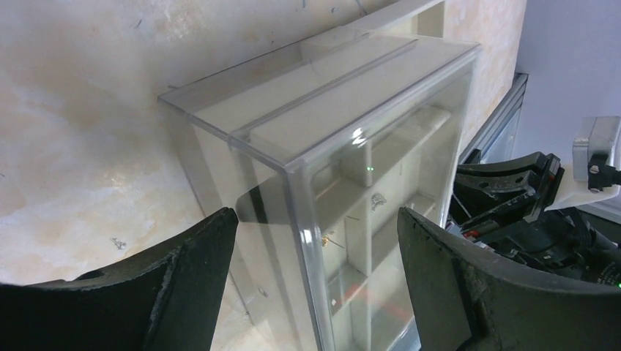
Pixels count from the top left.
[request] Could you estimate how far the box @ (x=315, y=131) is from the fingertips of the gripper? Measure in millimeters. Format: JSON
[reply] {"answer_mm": 51}
